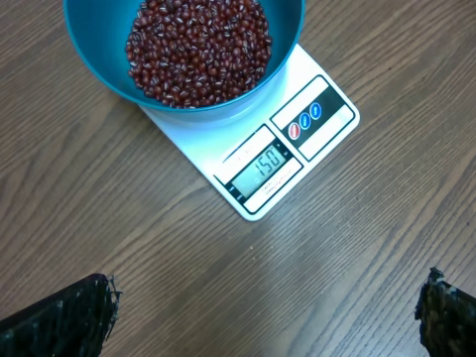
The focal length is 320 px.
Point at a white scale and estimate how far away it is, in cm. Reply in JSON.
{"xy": [267, 137], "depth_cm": 30.0}
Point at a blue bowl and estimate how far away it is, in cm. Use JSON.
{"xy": [100, 19], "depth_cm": 24.8}
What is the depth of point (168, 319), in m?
0.29
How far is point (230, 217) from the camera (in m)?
0.31
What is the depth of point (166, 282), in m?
0.30
